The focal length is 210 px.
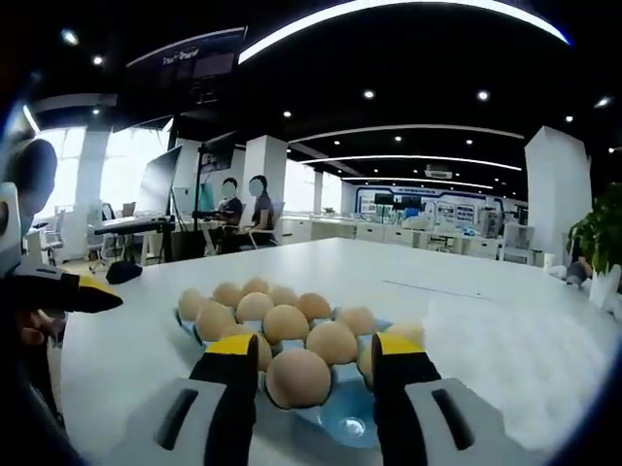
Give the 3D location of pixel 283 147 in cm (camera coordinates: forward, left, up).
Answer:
(470.7, 77.4, 234.0)

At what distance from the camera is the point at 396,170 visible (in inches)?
218.77

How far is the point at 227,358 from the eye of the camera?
2.99 inches

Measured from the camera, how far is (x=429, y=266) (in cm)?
59.3

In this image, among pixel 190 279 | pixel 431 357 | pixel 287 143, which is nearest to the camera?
pixel 431 357

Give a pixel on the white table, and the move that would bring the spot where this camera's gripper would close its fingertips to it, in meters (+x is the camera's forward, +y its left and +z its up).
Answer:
(466, 320), offset (0.119, -0.236, -0.075)

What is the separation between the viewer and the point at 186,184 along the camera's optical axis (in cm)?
399.7

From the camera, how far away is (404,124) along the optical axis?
333.0cm

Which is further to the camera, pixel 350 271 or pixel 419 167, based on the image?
pixel 419 167

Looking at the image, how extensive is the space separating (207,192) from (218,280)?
1471 millimetres

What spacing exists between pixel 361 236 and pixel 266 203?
1394 mm

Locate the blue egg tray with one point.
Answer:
(342, 424)

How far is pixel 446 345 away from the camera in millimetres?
195

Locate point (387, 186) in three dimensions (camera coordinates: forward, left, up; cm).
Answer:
(575.3, -218.7, 162.2)

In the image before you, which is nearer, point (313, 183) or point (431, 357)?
point (431, 357)

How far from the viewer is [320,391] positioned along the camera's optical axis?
0.10 metres

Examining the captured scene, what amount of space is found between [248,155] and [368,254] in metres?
4.66

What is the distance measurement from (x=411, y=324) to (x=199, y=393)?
0.585 ft

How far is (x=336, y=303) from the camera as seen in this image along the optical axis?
333mm
